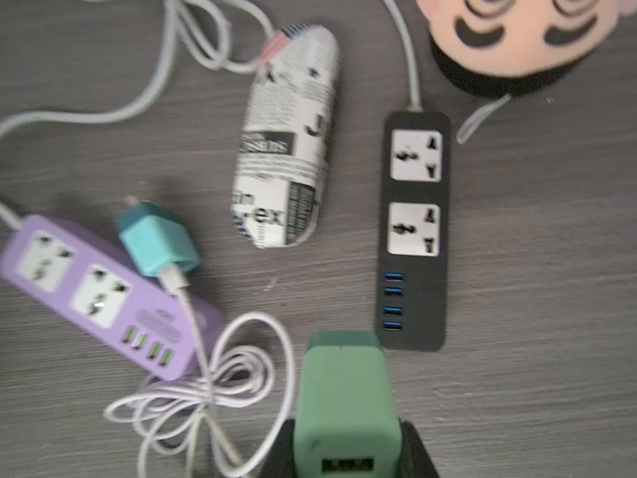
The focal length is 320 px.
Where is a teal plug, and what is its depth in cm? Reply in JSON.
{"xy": [160, 242], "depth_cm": 22.2}
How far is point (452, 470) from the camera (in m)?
0.236
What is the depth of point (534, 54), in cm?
19.6
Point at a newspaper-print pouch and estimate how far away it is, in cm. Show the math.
Location: (287, 140)
Opposite edges: (270, 248), (299, 24)
Size in pixels = √((299 − 270)² + (248 − 24)²) = 226 px
Real size ≈ 16.2 cm
Depth = focal length × real size / size in pixels = 320 × 16.2 / 226 = 22.9 cm
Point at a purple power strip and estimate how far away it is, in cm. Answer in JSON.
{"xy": [106, 292], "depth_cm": 23.2}
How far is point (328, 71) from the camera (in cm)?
23.6
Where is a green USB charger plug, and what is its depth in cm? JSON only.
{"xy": [344, 402], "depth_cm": 7.5}
